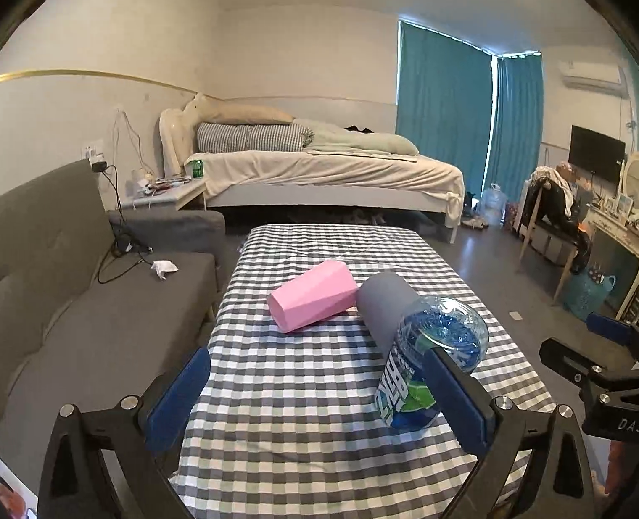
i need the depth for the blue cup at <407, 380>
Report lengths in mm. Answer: approximately 161 mm
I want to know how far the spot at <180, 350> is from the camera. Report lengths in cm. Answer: approximately 58.0 cm
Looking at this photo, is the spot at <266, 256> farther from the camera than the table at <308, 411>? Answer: yes
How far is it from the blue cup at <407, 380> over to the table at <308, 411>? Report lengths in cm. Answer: approximately 9.9 cm
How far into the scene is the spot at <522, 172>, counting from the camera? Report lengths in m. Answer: approximately 2.561 m
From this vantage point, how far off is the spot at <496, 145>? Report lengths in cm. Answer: approximately 289.5 cm
